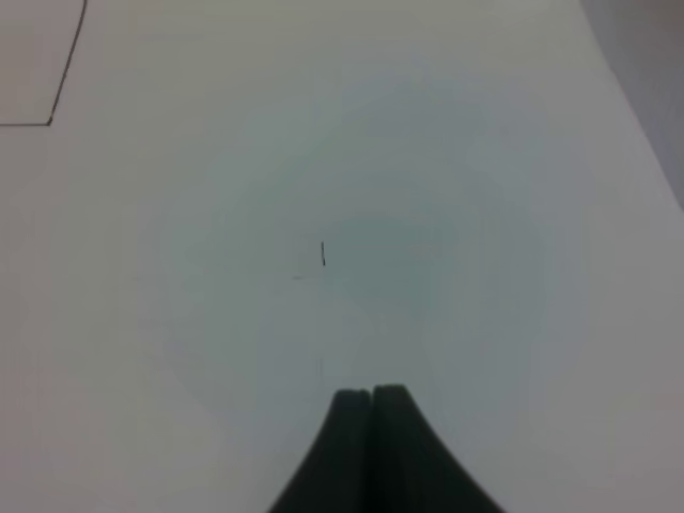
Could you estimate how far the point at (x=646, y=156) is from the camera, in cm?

roughly 55.0 cm

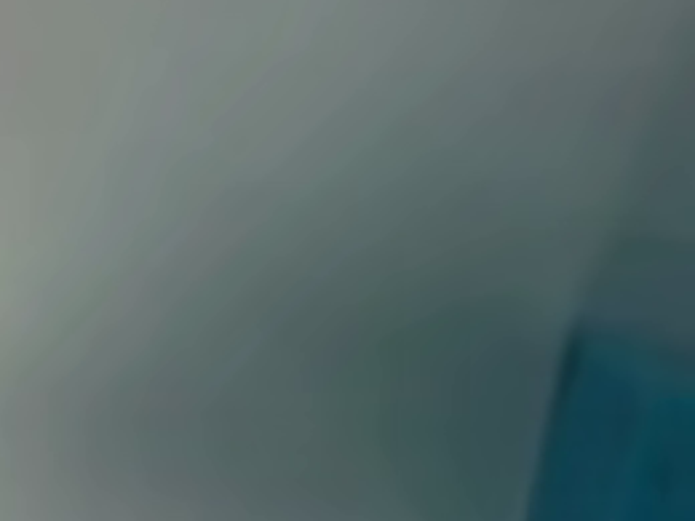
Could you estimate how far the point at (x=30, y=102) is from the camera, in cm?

roughly 20.0 cm

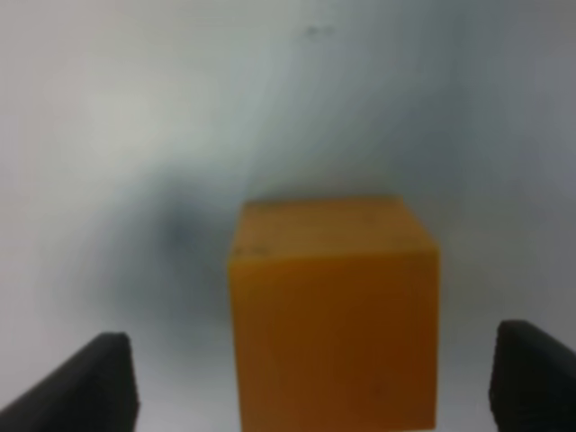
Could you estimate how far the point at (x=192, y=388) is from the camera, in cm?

roughly 15.6 cm

